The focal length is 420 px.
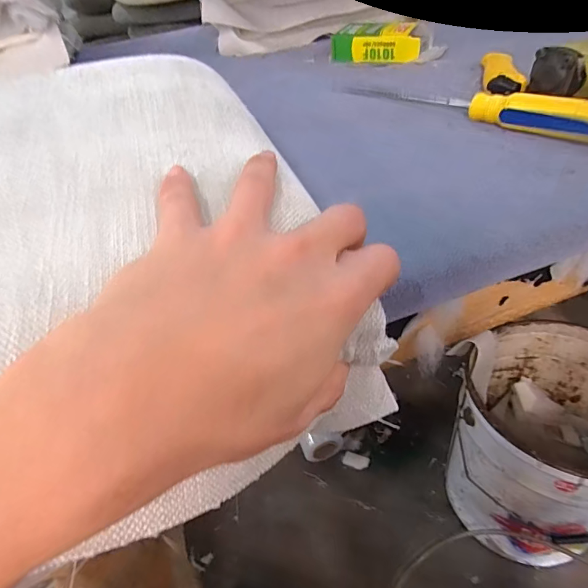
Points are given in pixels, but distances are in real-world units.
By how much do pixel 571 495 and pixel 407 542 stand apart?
34.9cm

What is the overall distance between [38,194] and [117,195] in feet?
0.141

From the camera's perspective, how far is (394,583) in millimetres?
757

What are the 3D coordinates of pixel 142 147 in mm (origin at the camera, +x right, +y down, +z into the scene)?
(-91, -88, 250)

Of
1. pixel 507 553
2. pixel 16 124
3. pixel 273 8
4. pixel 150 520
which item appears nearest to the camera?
pixel 150 520

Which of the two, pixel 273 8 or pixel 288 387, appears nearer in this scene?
pixel 288 387

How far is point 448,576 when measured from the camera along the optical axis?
0.754m

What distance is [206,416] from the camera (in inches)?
4.54

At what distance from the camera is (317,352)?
0.142 metres

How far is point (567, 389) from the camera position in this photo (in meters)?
0.811

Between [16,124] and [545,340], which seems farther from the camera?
[545,340]

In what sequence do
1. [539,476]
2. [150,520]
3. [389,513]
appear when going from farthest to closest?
[389,513] > [539,476] > [150,520]

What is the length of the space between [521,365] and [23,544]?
0.890 m

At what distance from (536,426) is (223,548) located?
2.115ft

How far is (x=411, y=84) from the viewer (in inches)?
19.57

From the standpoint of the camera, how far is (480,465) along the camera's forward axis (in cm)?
68.6

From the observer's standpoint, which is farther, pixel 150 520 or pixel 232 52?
pixel 232 52

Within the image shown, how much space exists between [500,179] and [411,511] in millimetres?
766

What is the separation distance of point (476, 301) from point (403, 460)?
68.9 centimetres

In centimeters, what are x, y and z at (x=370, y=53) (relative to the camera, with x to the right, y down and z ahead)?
(10.9, -34.0, 58.8)

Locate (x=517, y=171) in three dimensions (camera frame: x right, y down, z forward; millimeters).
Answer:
(170, -93, 316)

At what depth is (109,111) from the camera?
289 mm

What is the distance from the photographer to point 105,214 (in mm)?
205
